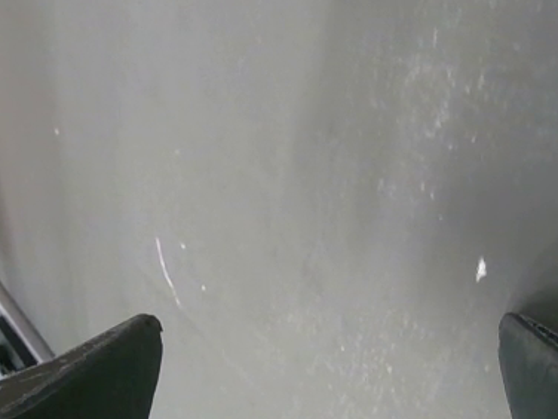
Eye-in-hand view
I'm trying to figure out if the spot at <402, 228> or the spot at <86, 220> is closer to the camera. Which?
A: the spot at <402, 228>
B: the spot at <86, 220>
A
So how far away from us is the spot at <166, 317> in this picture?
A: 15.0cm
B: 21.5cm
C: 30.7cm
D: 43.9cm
C
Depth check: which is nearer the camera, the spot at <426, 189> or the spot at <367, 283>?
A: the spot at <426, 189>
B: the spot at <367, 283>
A
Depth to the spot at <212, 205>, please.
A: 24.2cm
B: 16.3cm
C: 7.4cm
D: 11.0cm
A
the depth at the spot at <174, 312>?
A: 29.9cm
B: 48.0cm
A
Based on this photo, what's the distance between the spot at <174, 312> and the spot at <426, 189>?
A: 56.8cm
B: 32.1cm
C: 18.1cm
C
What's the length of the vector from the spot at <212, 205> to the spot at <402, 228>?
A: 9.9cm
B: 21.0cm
A
